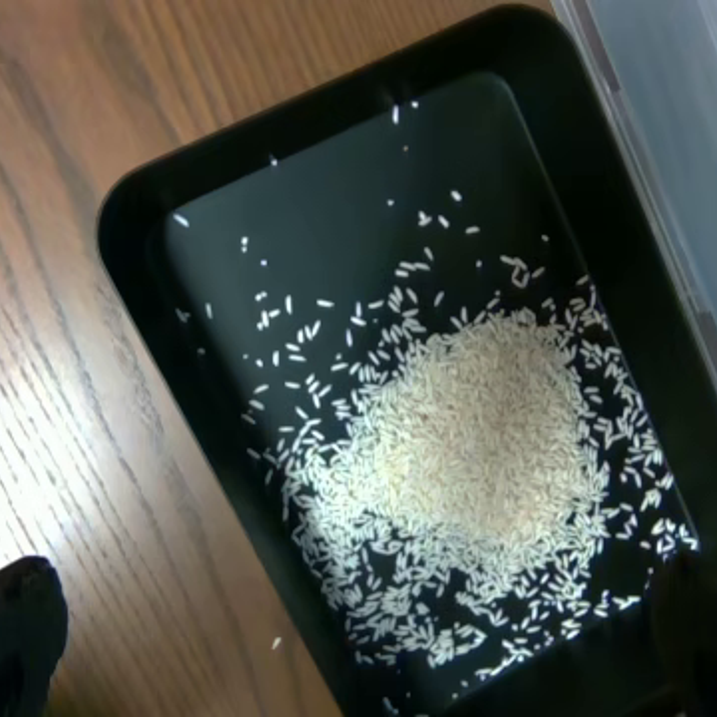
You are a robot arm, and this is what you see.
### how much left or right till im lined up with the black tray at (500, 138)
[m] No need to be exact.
right: 0.06

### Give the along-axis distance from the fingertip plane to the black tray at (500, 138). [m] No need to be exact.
0.21

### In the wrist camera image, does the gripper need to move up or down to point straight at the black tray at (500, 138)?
up

